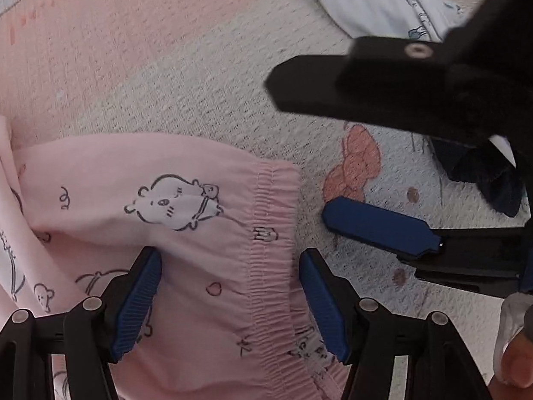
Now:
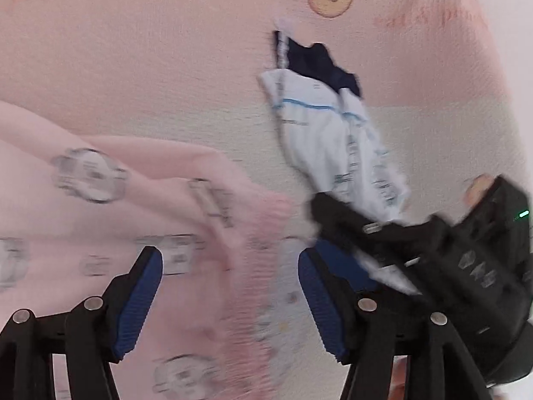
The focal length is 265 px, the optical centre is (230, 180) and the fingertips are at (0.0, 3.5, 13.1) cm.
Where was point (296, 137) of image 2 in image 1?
[341, 5]
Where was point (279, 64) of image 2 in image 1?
out of view
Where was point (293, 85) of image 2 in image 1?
out of view
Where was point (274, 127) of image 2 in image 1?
[314, 8]
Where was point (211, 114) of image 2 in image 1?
[235, 19]
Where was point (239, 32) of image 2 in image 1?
out of view
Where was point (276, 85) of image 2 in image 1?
out of view
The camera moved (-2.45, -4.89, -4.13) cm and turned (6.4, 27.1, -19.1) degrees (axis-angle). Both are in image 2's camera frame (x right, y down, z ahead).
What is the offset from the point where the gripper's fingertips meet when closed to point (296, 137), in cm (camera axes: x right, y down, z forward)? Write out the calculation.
Match in image 1: (341, 5)
Lens distortion: too large to triangulate
Estimated depth ≈ 23.6 cm
Right of the camera ≈ 6.1 cm
Down from the camera ≈ -3.9 cm
Offset = (right, down, depth) − fingertips = (6.1, -3.9, 23.6) − (0.0, 3.5, 13.1) = (6.1, -7.4, 10.5) cm
Between the fingers? no
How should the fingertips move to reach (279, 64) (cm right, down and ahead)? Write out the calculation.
Match in image 1: out of view, so can't triangulate
Estimated depth ≈ 25.6 cm
Right of the camera ≈ 5.2 cm
Down from the camera ≈ -12.1 cm
Offset = (right, down, depth) − fingertips = (5.2, -12.1, 25.6) − (0.0, 3.5, 13.1) = (5.2, -15.6, 12.5) cm
Between the fingers? no
